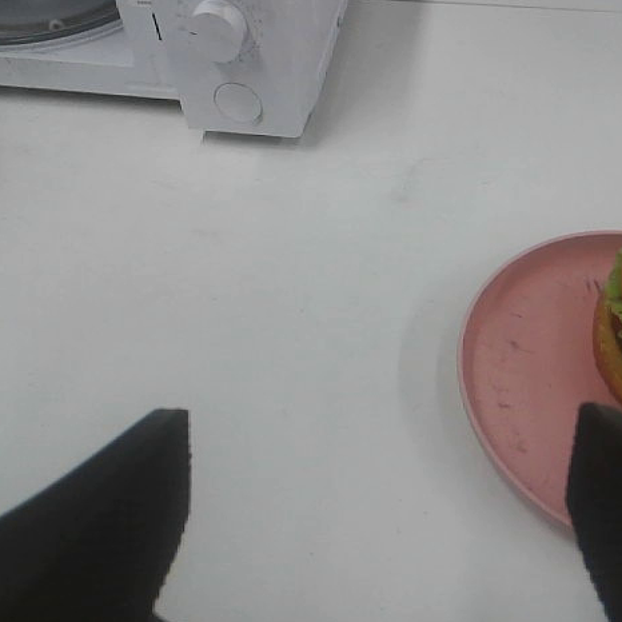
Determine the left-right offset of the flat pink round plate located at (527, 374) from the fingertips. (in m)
0.093m to the right

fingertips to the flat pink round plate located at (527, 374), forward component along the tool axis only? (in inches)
roughly 9.8in

